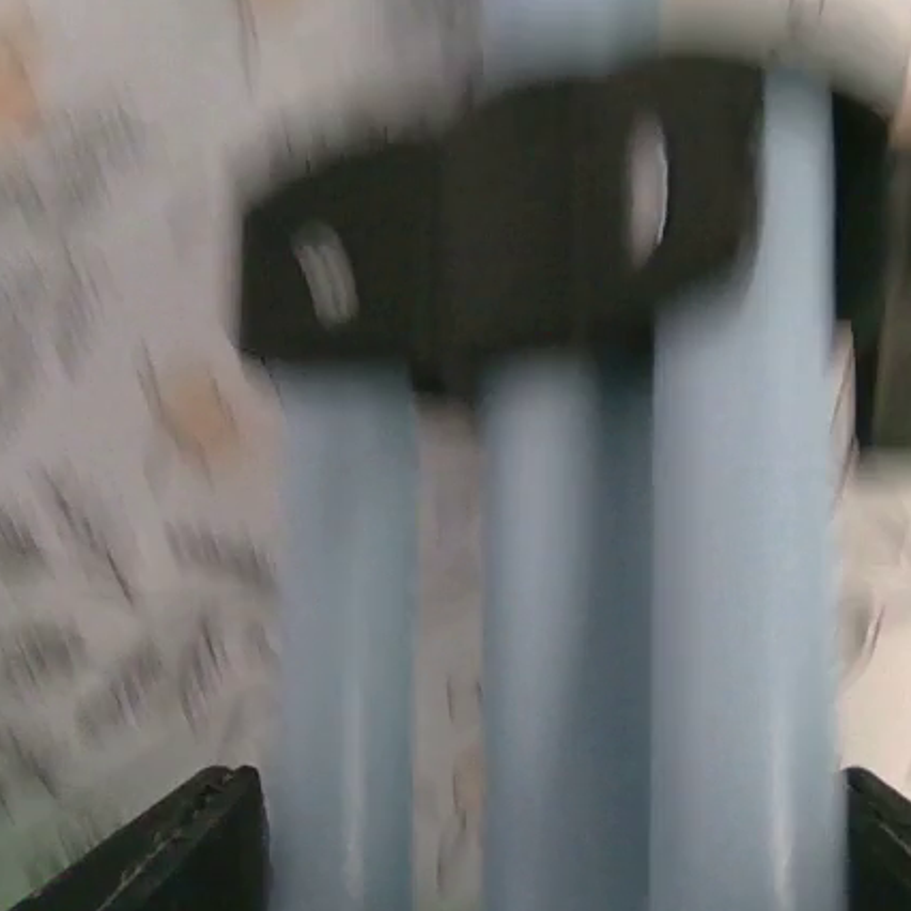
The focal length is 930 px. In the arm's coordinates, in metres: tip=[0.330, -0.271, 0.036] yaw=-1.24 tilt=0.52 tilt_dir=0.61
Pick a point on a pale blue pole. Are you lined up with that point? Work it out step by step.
Pale blue pole: pixel (338, 785)
Going straight down, the gripper lands at: (539, 817)
Error right in the picture ≈ -0.019 m
Error up in the picture ≈ 0.004 m
Picture right, in the arm's axes = (cos(yaw), sin(yaw)) = (cos(-1.24), sin(-1.24)) = (0.325, -0.946)
Picture up, in the arm's axes = (-sin(yaw), cos(yaw)) = (0.946, 0.325)
Move = error right × picture right + error up × picture up = -0.019 × (0.325, -0.946) + 0.004 × (0.946, 0.325) = (-0.002, 0.019) m
Target = tip + move = (0.330, -0.271) + (-0.002, 0.019) = (0.328, -0.252) m
Length of the move = √((-0.002)² + 0.019²) = 0.019 m
Lined up (within 0.02 m)? 0.019 < 0.02, so yes
